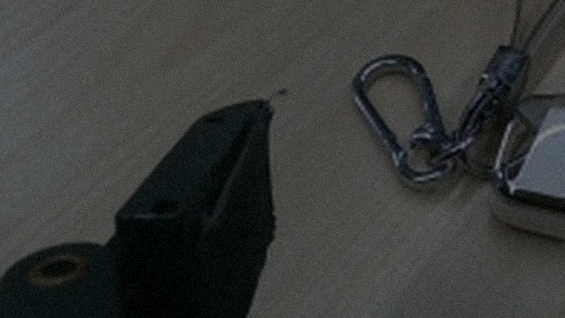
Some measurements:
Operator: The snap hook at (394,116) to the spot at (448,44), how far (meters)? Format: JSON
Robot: {"result_m": 0.031}
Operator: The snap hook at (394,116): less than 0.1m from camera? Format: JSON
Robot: {"result": false}
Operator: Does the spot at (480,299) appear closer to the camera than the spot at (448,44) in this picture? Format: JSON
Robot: {"result": true}
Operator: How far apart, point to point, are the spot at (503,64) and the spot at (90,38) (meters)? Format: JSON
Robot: {"result_m": 0.134}
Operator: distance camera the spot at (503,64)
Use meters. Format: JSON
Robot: {"result_m": 0.154}
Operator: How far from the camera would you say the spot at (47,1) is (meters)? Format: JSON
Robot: {"result_m": 0.230}
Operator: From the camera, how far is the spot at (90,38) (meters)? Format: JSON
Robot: {"result_m": 0.215}
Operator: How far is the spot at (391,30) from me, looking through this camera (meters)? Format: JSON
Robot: {"result_m": 0.190}
